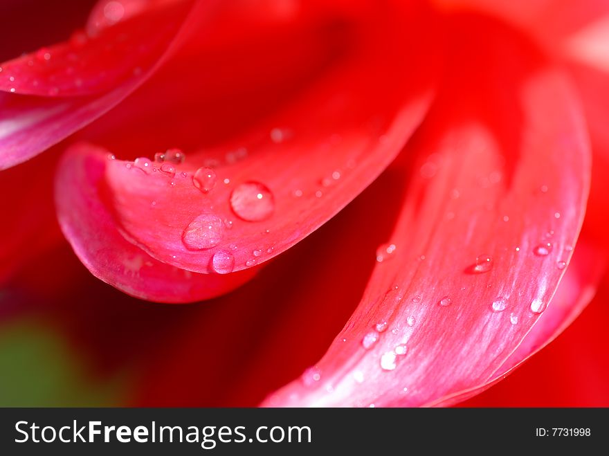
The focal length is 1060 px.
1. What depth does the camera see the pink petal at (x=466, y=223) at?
approximately 0.070 metres
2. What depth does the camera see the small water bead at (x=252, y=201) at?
approximately 0.068 metres
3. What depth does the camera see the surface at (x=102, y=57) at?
approximately 0.068 metres
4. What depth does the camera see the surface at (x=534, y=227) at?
approximately 0.068 metres
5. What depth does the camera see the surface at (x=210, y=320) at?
approximately 0.082 metres
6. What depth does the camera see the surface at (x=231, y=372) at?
approximately 0.080 metres
